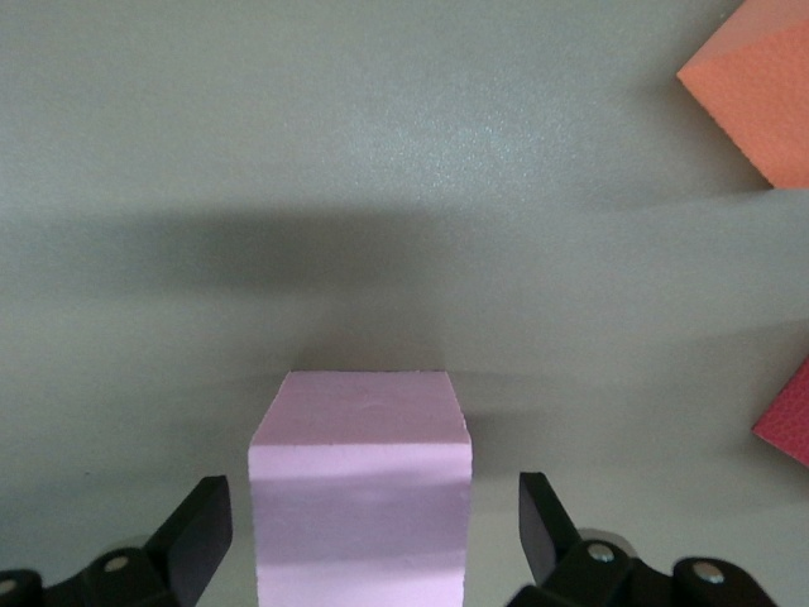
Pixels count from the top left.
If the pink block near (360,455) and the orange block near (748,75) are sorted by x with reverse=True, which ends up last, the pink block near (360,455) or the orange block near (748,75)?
the pink block

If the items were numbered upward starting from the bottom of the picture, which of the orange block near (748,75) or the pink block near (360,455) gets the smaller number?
the pink block

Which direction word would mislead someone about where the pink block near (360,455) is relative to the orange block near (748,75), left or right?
right

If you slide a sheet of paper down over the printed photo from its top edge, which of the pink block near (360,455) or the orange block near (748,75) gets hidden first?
the orange block

